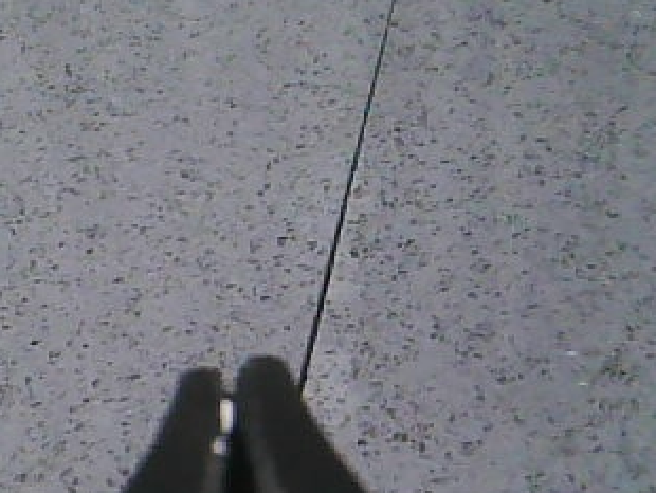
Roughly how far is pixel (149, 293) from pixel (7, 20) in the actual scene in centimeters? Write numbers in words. Seventeen centimetres.
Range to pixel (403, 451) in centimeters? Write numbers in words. Twenty-nine centimetres.
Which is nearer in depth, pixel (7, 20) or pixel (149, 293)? Pixel (149, 293).
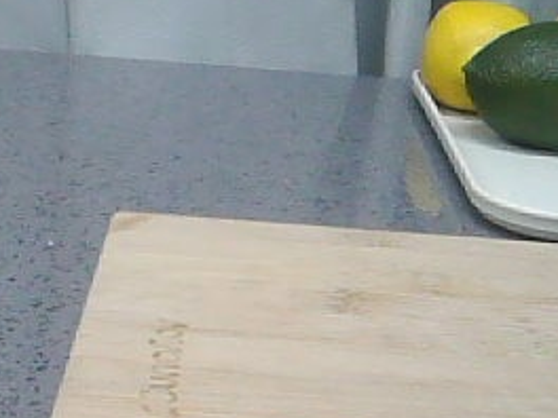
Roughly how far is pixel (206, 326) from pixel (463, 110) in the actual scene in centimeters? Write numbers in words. Thirty-four centimetres.
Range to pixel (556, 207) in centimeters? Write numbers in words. Forty-seven centimetres.
